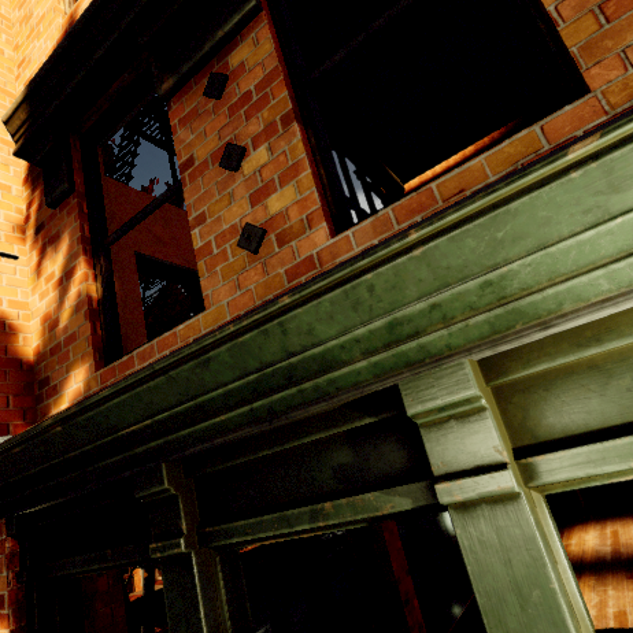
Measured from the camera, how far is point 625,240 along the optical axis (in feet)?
3.70

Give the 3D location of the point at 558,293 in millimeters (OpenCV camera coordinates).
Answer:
(676, -61, 1229)

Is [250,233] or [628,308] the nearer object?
[628,308]

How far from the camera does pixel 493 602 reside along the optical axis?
130 centimetres

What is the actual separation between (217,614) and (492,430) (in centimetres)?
157

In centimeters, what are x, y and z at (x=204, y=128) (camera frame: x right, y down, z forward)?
(-62, -104, 249)

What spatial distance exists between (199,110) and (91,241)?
1.27 meters

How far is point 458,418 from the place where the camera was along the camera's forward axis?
56.0 inches

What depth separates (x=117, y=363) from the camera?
2.63 m

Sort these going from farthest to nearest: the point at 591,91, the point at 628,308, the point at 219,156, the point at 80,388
the point at 80,388
the point at 219,156
the point at 591,91
the point at 628,308

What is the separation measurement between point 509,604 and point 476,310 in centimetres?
89

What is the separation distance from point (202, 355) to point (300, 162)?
1.00 metres

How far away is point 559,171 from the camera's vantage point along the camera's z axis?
3.65 feet

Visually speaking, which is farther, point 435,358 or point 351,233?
point 351,233

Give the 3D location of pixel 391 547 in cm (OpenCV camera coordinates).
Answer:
(118, 366, 677)

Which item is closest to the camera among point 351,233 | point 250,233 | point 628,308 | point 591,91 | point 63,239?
point 628,308

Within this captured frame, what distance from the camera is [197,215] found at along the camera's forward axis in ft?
7.92

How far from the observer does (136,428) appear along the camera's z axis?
6.70 feet

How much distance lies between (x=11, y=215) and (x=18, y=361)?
123 centimetres

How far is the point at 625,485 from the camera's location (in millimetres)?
15641

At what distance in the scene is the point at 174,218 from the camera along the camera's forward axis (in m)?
5.79

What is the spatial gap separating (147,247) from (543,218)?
481 cm

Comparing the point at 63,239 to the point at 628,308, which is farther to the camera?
the point at 63,239
